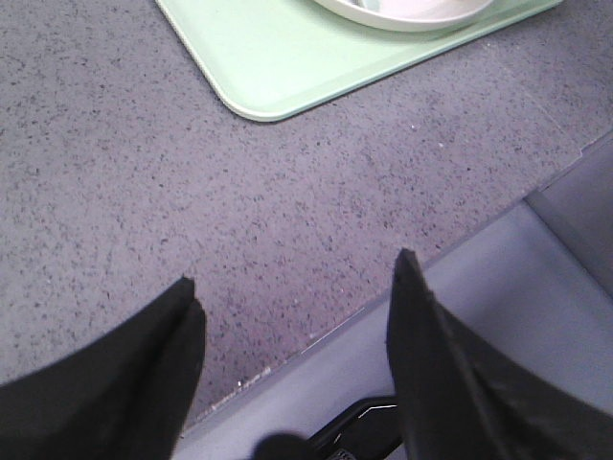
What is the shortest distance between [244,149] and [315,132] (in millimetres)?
54

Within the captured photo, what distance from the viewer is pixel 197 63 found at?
0.336 meters

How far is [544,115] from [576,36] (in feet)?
0.378

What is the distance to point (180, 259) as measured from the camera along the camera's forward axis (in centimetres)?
28.0

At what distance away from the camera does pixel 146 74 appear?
1.092 feet

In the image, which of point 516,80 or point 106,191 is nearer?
point 106,191

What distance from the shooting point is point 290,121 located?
34.0cm

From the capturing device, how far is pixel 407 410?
10.5 cm

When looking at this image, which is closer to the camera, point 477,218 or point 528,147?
point 477,218

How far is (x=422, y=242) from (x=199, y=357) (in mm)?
225

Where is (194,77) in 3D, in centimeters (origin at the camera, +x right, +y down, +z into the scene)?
(-8.1, -9.5, 34.0)

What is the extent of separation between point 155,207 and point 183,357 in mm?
201

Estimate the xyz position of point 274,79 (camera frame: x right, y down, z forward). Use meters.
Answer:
(-0.025, -0.097, 0.352)

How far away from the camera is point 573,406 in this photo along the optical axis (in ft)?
0.227

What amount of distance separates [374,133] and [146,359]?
0.290 meters

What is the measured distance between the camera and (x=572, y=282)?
1.137 metres

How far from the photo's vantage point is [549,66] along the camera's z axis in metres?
0.421

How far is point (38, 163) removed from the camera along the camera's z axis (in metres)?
0.289

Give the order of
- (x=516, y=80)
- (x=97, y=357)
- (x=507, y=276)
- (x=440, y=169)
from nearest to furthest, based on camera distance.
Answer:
1. (x=97, y=357)
2. (x=440, y=169)
3. (x=516, y=80)
4. (x=507, y=276)

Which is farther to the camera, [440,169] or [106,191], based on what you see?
[440,169]

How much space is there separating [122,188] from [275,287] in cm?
11.3

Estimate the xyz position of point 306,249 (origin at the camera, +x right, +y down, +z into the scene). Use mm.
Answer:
(0, 26, 299)

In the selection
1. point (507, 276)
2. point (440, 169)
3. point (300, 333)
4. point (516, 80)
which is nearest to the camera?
point (300, 333)
